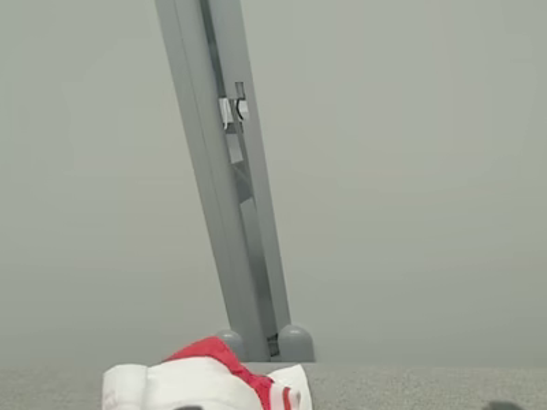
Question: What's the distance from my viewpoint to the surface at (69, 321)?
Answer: 32 in

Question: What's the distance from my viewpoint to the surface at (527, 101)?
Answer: 23 in

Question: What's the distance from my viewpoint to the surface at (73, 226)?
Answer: 30 in

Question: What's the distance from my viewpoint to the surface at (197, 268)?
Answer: 29 in

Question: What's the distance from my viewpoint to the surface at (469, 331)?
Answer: 27 in

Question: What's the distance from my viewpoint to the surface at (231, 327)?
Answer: 30 in

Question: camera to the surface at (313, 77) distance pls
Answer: 25 in

